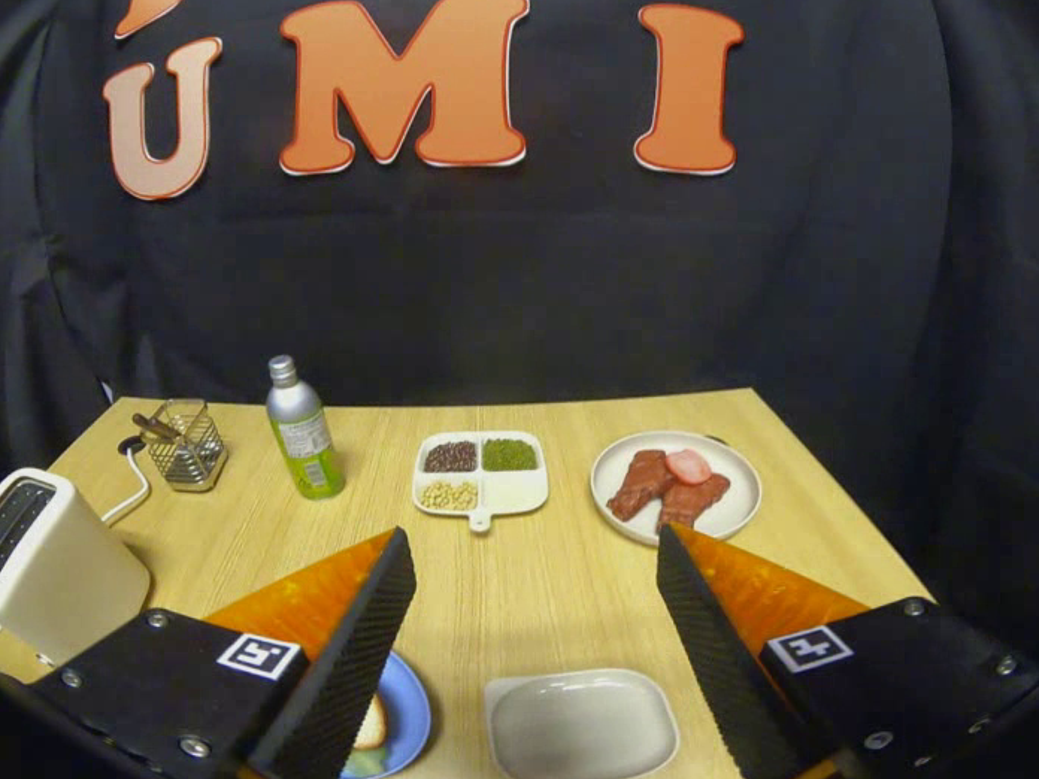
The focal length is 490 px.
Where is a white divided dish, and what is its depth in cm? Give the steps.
Pixel: (512, 491)
Opposite edges: (412, 482), (547, 482)
Apparent size = 547 - 412 = 135 px
Real size: about 16.2 cm
Distance = focal length * real size / apparent size = 490 * 16.2 / 135 = 58.8 cm
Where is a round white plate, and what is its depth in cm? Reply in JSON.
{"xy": [724, 517], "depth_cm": 50.6}
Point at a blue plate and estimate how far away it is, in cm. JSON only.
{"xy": [406, 693], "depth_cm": 27.2}
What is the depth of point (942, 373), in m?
0.74
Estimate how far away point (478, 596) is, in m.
0.41
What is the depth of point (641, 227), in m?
0.71
